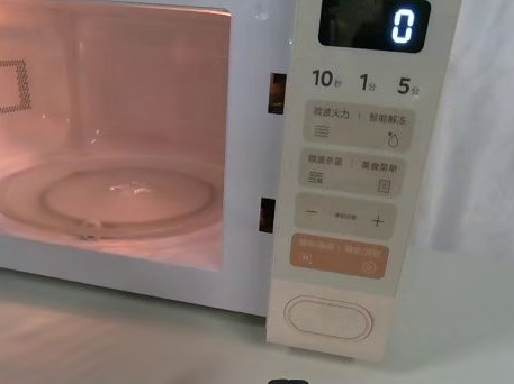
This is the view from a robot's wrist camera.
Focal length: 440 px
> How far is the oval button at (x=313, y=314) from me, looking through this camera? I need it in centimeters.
29.4cm
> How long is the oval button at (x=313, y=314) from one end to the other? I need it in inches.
2.3in
